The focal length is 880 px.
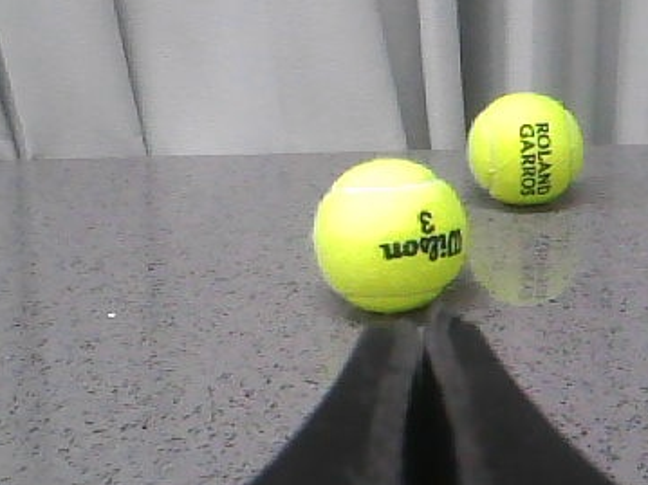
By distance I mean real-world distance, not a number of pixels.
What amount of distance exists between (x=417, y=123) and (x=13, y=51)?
300mm

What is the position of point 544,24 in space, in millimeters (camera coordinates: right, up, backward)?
(161, 160, -629)

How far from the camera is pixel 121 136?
0.691 meters

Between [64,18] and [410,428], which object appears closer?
[410,428]

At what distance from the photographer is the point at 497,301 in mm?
405

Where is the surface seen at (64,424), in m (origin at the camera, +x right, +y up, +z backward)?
(-0.093, -0.065, -0.340)

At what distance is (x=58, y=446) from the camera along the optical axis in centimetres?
32.7

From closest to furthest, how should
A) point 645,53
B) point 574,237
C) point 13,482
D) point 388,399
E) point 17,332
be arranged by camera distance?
point 388,399 < point 13,482 < point 17,332 < point 574,237 < point 645,53

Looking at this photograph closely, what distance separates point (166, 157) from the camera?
27.33 inches

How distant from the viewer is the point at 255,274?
0.458 meters

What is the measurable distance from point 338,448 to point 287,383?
0.270m

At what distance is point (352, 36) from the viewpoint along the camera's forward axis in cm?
64.3

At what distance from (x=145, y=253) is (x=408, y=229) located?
188 mm

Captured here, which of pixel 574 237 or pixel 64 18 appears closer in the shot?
pixel 574 237

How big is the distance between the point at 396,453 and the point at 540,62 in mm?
593

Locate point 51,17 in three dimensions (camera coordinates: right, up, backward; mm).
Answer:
(-194, 163, -653)

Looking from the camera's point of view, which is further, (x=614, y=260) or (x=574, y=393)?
(x=614, y=260)

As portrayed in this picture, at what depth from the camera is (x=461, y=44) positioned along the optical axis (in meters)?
0.654

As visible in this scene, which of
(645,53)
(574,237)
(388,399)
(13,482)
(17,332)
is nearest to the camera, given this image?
(388,399)

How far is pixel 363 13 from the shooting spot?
2.095 ft

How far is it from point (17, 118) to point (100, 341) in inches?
13.91

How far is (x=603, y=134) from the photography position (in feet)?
2.179
